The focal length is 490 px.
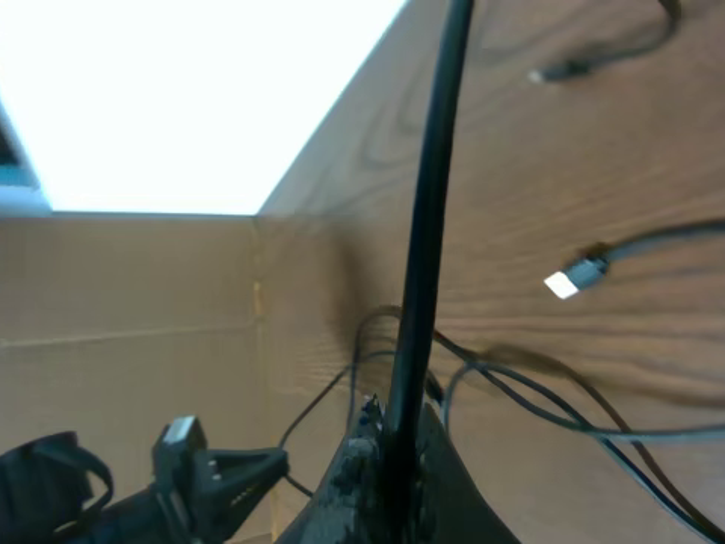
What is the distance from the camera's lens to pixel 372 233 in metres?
0.515

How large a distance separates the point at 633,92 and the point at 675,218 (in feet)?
0.223

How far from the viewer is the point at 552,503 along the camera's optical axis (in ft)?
0.967

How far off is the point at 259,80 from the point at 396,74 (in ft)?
0.574

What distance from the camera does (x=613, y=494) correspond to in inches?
10.03

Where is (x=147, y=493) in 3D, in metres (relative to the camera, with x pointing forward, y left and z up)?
(0.407, 0.175, -0.181)

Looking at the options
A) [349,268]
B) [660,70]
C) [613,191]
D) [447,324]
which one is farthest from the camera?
[349,268]

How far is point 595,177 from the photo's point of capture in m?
0.259

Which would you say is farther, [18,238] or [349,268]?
[18,238]

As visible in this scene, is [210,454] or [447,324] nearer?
[447,324]

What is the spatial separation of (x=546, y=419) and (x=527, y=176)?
152mm

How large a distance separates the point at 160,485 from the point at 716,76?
44.7cm

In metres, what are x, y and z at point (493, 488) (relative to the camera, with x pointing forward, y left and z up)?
(0.346, -0.094, -0.155)

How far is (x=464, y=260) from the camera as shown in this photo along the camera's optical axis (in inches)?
14.53

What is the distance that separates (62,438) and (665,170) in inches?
18.57

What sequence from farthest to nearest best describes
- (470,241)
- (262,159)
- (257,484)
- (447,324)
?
1. (262,159)
2. (257,484)
3. (447,324)
4. (470,241)

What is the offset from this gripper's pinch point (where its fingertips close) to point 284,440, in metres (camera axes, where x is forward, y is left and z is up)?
(0.756, 0.137, -0.255)

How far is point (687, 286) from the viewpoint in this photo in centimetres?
21.5

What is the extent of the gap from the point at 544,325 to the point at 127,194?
771 mm

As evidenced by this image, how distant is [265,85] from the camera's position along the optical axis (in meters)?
0.556

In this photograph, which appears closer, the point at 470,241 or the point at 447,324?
the point at 470,241

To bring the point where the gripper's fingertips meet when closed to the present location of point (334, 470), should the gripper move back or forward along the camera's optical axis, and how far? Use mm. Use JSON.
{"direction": "back", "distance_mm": 21}

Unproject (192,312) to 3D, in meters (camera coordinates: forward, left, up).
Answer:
(0.928, 0.314, -0.074)

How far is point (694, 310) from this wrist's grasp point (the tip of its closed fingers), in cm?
18.9

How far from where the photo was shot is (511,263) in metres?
0.322

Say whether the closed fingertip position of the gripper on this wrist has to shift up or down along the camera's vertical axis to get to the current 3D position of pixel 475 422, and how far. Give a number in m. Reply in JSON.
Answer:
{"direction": "down", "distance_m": 0.078}

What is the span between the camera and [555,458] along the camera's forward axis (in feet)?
0.959
